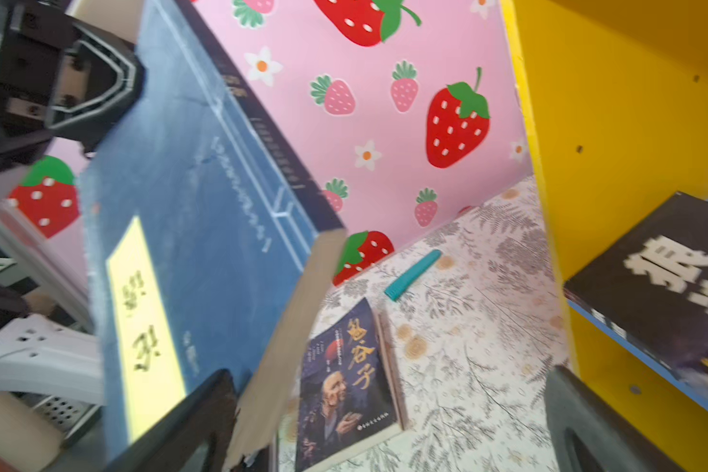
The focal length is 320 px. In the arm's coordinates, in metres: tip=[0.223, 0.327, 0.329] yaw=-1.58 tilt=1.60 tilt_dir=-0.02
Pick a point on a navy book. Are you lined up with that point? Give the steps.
Navy book: at (214, 231)
Going straight down, the gripper lands at: (386, 388)
Offset right in the picture ≈ -0.045 m
Offset up in the picture ≈ 0.033 m
Picture right, in the arm's axes = (cos(yaw), sin(yaw)) = (cos(-1.58), sin(-1.58)) = (-0.009, -1.000)
Picture up, in the arm's axes = (-sin(yaw), cos(yaw)) = (1.000, -0.009)
Move = offset right × picture right + offset up × picture up = -0.045 × (-0.009, -1.000) + 0.033 × (1.000, -0.009) = (0.033, 0.045) m
Goal = tip + move = (0.223, 0.327) + (0.033, 0.045) = (0.256, 0.372) m
Length of the move = √(0.033² + 0.045²) = 0.056 m
Lined up (within 0.02 m)? 0.056 ≥ 0.02, so no
